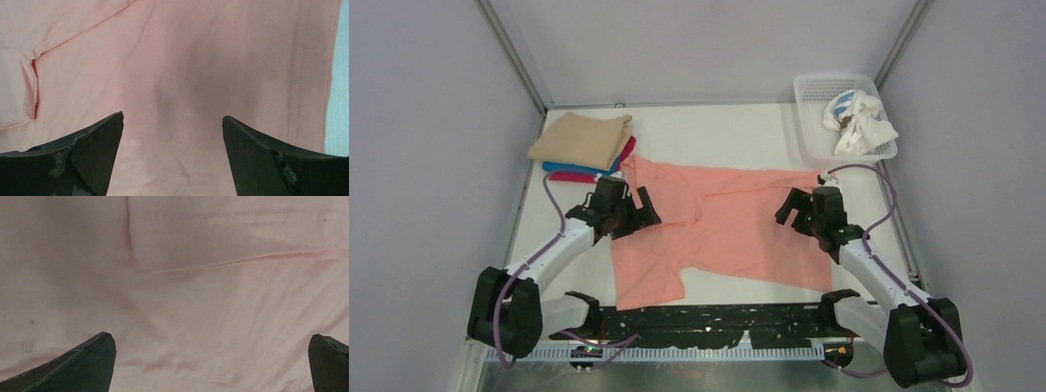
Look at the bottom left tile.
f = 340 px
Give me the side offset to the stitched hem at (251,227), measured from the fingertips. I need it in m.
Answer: Best guess: 0.021 m to the right.
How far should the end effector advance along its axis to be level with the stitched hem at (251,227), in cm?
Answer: 7.9 cm.
